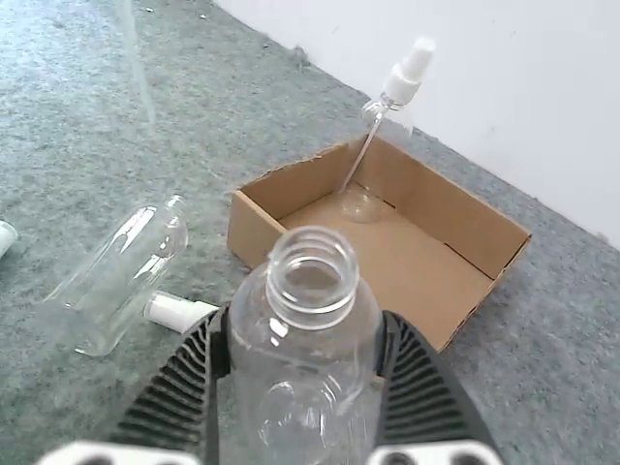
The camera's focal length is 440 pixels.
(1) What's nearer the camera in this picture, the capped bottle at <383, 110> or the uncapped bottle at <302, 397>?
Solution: uncapped bottle
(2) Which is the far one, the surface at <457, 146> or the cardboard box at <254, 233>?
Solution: surface at <457, 146>
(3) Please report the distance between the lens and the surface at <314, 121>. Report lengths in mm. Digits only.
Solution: 474
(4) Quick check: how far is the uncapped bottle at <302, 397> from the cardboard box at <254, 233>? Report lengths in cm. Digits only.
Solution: 16.4
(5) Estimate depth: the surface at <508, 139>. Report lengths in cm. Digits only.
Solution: 46.1
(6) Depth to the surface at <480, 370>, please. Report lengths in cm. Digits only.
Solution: 29.1
